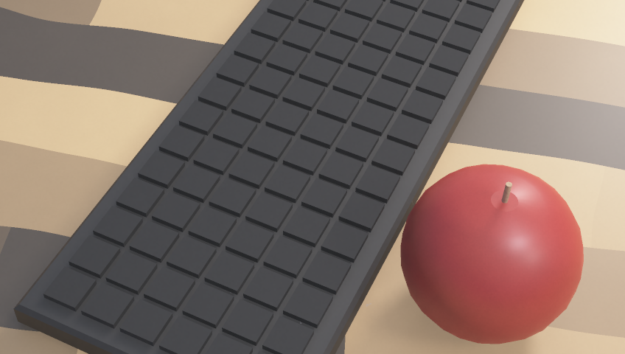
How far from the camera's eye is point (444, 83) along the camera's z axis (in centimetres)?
53.4

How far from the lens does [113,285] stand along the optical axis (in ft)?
1.48

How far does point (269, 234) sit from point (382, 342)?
0.228 ft

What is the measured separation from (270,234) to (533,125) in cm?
16.1

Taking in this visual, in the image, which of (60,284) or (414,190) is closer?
(60,284)

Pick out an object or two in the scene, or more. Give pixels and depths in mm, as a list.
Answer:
- keyboard (273, 182): 487 mm

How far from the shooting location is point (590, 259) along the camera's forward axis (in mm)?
484

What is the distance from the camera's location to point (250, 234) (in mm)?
467

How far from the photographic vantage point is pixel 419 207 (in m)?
0.43

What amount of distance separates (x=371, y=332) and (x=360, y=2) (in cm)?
20.2

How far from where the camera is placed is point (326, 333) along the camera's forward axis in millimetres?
438

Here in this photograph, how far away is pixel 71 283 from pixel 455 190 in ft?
0.55

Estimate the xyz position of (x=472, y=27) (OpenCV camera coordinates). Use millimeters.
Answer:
(87, -81, 564)

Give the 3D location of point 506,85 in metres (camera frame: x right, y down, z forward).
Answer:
(0.104, -0.049, 0.559)

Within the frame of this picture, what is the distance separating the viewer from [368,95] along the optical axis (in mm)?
527

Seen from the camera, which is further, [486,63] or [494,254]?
[486,63]

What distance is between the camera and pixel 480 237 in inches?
16.04

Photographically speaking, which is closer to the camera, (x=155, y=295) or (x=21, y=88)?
(x=155, y=295)
